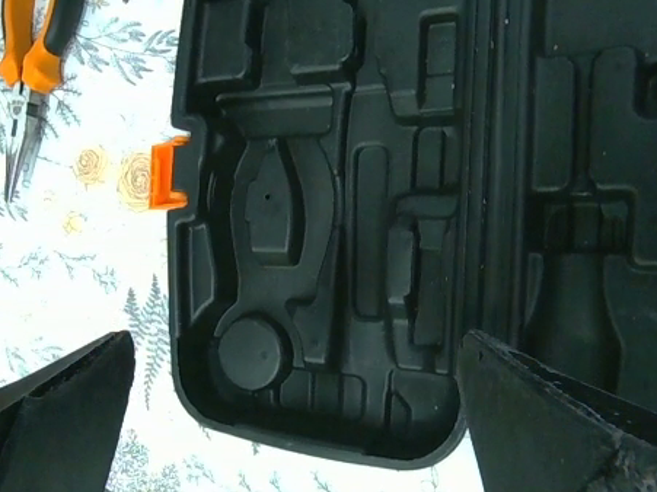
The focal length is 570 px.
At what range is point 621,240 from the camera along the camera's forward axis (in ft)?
0.733

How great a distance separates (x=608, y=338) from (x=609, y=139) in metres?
0.074

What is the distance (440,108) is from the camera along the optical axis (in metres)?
0.245

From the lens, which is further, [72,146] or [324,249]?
[72,146]

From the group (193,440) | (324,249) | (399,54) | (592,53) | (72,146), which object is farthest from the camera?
(72,146)

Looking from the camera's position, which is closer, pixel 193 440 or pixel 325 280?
pixel 325 280

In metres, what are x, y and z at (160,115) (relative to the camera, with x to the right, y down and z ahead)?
(-0.096, -0.074, 0.323)

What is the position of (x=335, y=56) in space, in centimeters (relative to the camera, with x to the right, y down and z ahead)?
(0.3, -8.4, 25.7)

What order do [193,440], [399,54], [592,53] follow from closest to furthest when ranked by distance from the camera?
[592,53], [399,54], [193,440]

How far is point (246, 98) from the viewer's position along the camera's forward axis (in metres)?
0.288

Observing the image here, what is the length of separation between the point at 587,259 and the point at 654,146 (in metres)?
0.047

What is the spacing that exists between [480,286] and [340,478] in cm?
12.2

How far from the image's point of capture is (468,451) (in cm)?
25.4

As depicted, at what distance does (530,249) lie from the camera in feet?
0.738

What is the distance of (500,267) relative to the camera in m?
0.222

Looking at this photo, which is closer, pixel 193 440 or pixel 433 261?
pixel 433 261

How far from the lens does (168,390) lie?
1.028 ft

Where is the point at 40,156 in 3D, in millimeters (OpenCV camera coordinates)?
(-185, -58, 357)

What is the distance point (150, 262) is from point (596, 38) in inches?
9.53

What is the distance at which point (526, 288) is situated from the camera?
0.731ft

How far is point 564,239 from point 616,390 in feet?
0.201

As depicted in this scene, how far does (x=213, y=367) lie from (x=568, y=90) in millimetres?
202

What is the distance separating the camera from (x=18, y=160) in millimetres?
346
